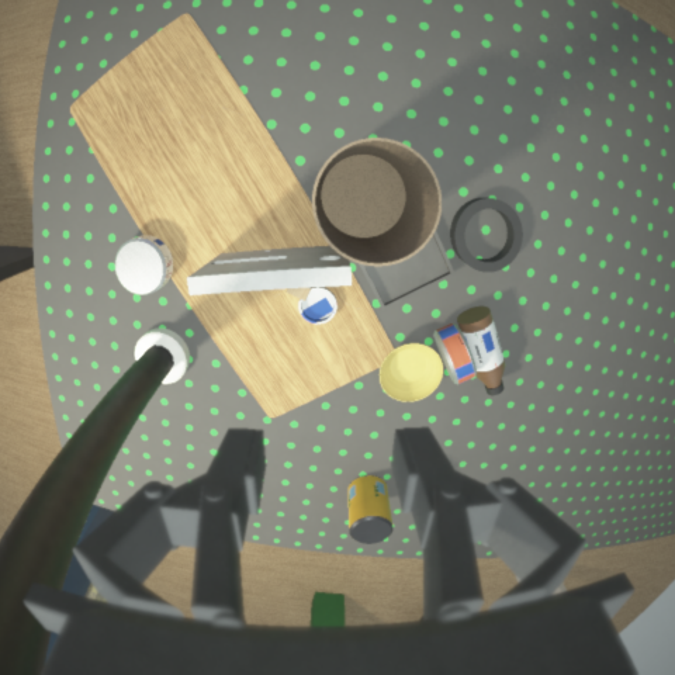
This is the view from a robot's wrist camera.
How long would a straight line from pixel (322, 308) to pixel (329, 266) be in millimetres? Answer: 163 millimetres
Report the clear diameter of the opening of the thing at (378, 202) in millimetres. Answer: 119 millimetres
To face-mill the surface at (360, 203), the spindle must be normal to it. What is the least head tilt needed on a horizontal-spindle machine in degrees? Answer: 90 deg
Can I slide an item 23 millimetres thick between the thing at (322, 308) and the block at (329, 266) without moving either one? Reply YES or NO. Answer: YES
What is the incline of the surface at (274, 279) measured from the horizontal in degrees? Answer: 1 deg
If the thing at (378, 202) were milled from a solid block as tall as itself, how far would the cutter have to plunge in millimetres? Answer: 163 millimetres
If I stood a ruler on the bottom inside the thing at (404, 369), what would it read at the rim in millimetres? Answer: 26 millimetres
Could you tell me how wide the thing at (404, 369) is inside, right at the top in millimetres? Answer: 94 millimetres
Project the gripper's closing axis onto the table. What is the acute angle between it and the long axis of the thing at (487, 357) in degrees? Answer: 64 deg
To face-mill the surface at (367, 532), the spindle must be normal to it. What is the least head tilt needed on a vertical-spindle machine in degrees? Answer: 0 deg
